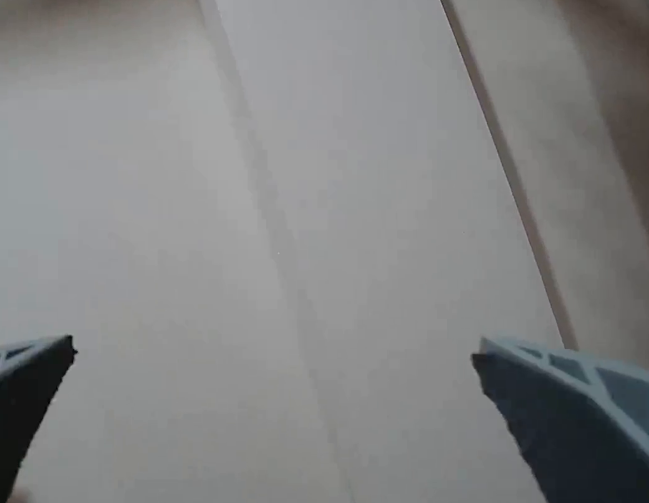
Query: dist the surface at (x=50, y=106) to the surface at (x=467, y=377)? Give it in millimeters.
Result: Best guess: 1073 millimeters.
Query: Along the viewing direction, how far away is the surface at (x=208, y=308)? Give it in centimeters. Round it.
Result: Roughly 133 centimeters from the viewpoint.
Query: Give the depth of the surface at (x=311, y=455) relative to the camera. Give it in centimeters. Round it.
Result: Depth: 135 centimeters.
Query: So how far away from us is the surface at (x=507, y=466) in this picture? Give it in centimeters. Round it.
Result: 127 centimeters.
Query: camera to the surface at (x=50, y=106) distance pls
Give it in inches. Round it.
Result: Estimated at 50 inches.
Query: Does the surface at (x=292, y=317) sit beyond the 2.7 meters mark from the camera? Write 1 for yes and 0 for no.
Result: 0
